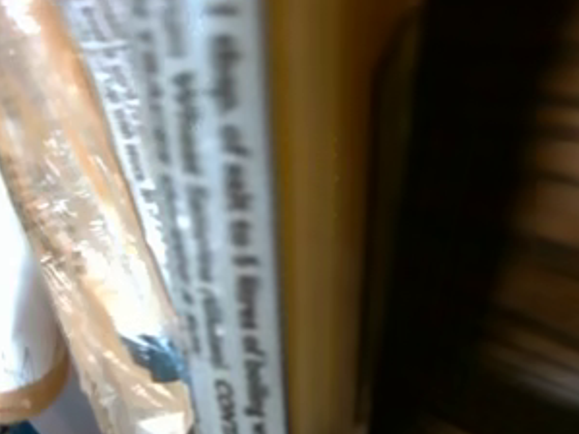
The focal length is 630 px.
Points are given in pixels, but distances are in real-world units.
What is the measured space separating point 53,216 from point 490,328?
0.332ft

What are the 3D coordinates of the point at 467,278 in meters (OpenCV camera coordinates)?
(0.022, 0.008, 0.079)

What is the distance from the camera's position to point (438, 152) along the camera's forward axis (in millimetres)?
74

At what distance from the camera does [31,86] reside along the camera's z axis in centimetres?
13.2

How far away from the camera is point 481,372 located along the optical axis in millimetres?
85

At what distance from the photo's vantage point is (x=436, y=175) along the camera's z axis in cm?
7.6

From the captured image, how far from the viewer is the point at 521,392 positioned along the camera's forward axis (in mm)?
81

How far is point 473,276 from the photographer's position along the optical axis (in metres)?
0.078

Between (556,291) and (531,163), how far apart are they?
1.5 cm

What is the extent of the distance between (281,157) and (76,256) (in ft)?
0.327

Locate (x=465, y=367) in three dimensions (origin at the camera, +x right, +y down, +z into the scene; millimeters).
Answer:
(24, 21, 87)

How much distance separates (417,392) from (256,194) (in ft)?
0.188

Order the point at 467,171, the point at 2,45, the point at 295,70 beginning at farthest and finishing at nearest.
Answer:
the point at 2,45
the point at 467,171
the point at 295,70

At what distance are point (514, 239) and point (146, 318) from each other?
3.30 inches

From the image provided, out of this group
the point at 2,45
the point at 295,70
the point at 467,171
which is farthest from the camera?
the point at 2,45

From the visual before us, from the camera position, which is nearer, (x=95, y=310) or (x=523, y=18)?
(x=523, y=18)

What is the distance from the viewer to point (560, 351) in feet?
0.241

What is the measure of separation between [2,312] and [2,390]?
3.6 centimetres

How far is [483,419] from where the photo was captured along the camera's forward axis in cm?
8.9

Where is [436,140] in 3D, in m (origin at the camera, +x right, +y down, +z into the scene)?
(0.017, -0.009, 0.073)

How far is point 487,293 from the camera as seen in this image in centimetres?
7.8

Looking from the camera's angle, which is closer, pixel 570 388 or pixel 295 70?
pixel 295 70
